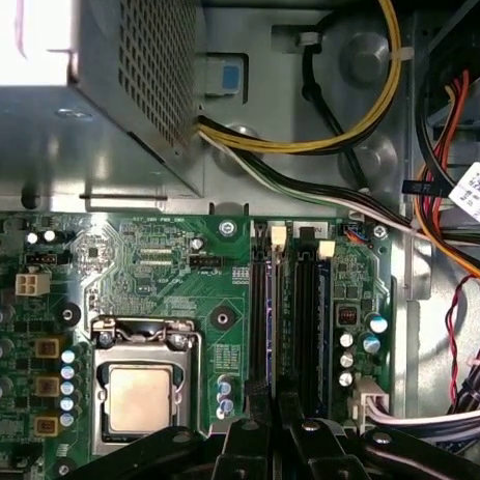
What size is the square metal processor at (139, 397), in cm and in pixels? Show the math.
Real size ≈ 3.2 cm
Edge pixels: (139, 365), (139, 432)
Apparent size = 432 - 365 = 67 px
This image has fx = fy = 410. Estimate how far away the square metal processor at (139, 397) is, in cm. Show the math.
Distance = focal length · real size / apparent size = 410 · 3.2 / 67 = 19.6 cm
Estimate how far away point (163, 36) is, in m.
0.113
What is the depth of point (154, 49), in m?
0.104
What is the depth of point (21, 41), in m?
0.057
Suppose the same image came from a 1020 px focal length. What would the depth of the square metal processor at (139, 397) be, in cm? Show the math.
Distance = focal length · real size / apparent size = 1020 · 3.2 / 67 = 48.7 cm
